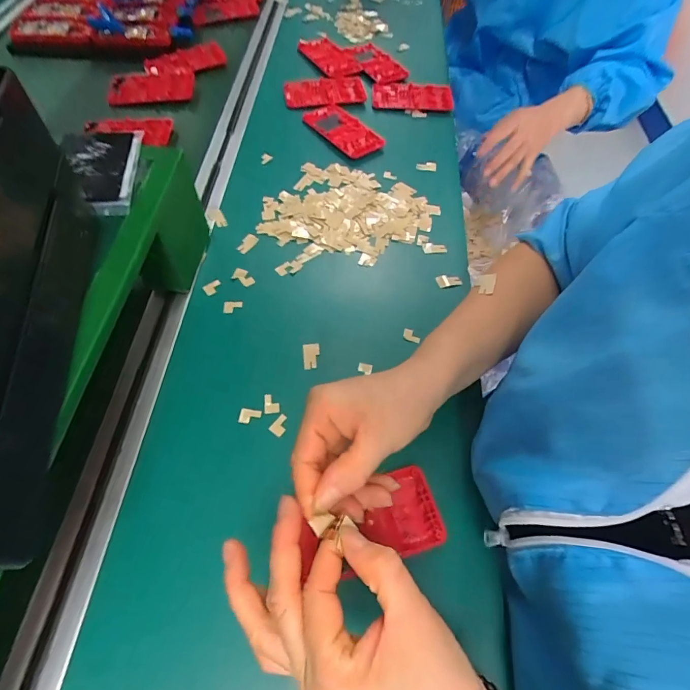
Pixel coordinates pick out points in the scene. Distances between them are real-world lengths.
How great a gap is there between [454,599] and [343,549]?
18.7 cm

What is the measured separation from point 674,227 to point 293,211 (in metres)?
0.380

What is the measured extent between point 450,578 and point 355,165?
1.601 feet

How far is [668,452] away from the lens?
184 mm

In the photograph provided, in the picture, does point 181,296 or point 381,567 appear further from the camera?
point 181,296

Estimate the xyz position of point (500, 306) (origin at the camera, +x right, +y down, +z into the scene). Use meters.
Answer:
(0.118, -0.029, 0.302)

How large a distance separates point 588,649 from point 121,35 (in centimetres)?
95.7

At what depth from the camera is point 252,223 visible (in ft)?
1.582

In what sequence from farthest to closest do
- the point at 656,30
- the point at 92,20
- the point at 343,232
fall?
the point at 92,20, the point at 656,30, the point at 343,232

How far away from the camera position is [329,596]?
18.8 centimetres

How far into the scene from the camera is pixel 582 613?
20.3cm

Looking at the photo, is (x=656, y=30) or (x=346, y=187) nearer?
(x=346, y=187)

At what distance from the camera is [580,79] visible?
0.652 metres

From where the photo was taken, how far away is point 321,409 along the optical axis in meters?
0.232

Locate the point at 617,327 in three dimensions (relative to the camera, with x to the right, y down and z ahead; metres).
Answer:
(0.154, -0.010, 0.226)

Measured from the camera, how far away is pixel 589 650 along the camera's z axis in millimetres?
199

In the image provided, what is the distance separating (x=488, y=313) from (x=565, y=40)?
69.0 centimetres

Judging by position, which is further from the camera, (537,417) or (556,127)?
(556,127)

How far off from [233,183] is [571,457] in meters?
0.479

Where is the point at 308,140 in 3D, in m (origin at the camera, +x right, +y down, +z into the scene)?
(-0.052, -0.289, 0.564)

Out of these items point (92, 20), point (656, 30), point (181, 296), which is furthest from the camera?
point (92, 20)

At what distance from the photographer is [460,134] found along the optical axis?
0.797 m

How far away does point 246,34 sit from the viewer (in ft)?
2.384
